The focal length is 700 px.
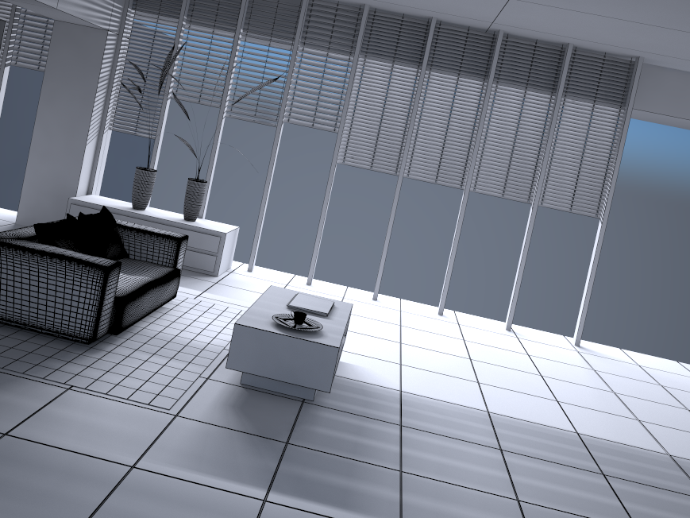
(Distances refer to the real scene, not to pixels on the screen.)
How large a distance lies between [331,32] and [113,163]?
1222 centimetres

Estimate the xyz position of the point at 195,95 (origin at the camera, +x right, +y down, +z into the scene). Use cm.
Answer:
(-164, -179, 752)

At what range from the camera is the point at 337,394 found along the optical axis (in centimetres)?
464

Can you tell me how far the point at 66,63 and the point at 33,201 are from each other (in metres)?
1.52

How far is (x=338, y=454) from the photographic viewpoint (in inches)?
150

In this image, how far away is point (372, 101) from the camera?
7.37 m

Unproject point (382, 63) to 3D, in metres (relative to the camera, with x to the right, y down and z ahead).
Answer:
(0.40, -2.08, 7.31)

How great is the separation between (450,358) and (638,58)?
146 inches

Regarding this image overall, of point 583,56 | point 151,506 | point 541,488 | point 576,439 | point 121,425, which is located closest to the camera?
point 151,506

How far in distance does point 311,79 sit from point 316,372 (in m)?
4.06

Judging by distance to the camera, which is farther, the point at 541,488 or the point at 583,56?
the point at 583,56

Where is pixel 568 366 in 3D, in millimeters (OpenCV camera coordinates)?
(2039, 964, 6590)

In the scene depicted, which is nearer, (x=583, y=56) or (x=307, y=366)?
(x=307, y=366)

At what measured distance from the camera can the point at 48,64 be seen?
7203 millimetres

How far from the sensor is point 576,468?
4.31 m

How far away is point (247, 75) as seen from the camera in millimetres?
7436

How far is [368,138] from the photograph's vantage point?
744cm

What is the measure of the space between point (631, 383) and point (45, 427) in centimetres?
503

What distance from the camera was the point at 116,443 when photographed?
340cm

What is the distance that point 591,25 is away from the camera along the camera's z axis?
605 centimetres

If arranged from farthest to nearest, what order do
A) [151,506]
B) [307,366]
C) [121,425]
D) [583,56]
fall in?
[583,56], [307,366], [121,425], [151,506]

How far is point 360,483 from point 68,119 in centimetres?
542

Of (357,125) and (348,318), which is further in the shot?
(357,125)
